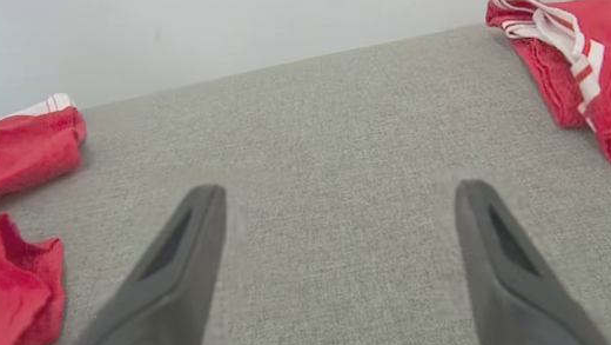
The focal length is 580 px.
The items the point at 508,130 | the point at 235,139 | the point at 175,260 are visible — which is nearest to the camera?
the point at 175,260

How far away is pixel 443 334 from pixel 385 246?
0.05 meters

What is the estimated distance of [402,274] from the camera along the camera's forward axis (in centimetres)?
22.4

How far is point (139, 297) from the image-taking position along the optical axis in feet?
0.28

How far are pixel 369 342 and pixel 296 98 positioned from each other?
210 millimetres

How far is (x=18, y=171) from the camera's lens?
33.1 cm

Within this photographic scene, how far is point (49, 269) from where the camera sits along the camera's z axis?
0.27 metres

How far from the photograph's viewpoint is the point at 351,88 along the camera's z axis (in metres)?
0.37

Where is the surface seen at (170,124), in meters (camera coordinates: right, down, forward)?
(-0.088, -0.032, 0.387)

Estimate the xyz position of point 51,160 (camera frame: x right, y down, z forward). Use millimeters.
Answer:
(-142, -6, 336)

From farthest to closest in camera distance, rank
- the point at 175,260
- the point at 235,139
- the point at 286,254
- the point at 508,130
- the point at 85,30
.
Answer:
the point at 85,30 > the point at 235,139 > the point at 508,130 > the point at 286,254 > the point at 175,260

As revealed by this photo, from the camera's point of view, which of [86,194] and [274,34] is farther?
[274,34]

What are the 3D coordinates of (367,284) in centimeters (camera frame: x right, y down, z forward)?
(2.4, 4.4, 22.3)

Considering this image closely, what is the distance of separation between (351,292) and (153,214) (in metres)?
0.12

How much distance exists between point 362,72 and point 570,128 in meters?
0.16

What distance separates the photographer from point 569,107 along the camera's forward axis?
0.907 feet

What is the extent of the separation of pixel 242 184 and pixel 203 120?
96mm

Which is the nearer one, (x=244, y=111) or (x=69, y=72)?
(x=244, y=111)

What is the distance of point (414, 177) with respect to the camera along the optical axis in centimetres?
27.4

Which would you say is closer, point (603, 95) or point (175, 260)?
point (175, 260)

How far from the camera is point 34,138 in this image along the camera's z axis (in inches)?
14.74

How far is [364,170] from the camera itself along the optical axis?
0.29 m

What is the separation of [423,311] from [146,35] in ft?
1.60
